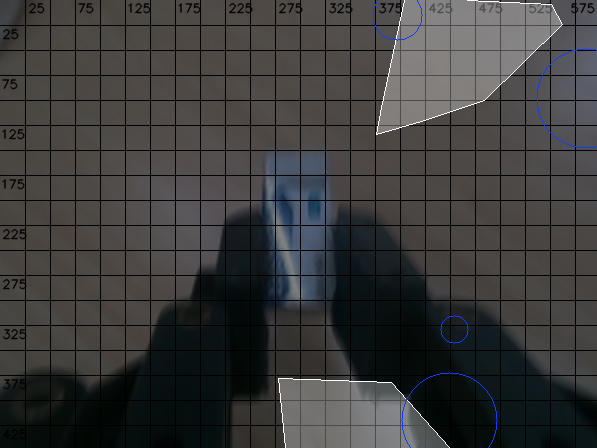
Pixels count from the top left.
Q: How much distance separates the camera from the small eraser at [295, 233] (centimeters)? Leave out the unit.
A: 9.3
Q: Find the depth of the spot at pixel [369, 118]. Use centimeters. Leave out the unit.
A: 18.6
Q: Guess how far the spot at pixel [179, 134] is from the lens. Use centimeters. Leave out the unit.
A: 18.3
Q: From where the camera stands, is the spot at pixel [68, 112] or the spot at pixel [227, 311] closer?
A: spot at pixel [227, 311]
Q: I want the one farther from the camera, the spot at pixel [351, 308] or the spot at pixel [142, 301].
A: spot at pixel [142, 301]
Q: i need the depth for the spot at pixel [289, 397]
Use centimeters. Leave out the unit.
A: 13.4
